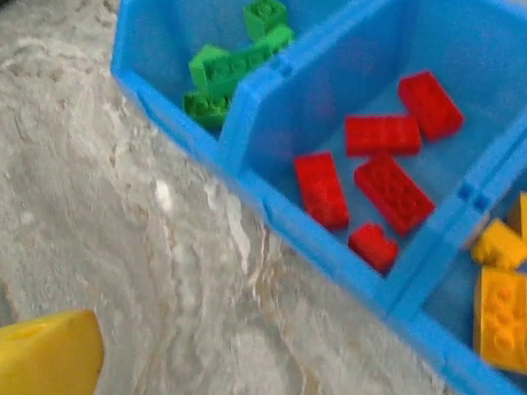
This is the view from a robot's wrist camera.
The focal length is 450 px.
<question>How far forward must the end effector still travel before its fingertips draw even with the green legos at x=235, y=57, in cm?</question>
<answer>35.3 centimeters along the approach axis.</answer>
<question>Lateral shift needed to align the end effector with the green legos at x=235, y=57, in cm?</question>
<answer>Roughly 7.0 centimeters to the left for the green legos at x=235, y=57.</answer>
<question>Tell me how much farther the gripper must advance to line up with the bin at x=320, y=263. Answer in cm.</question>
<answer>That'd be 18.2 centimeters.</answer>
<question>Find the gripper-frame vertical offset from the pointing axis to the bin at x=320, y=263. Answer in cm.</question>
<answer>For the arm to point straight at the bin at x=320, y=263, its up/down shift in the gripper's frame is 12.6 centimeters down.</answer>
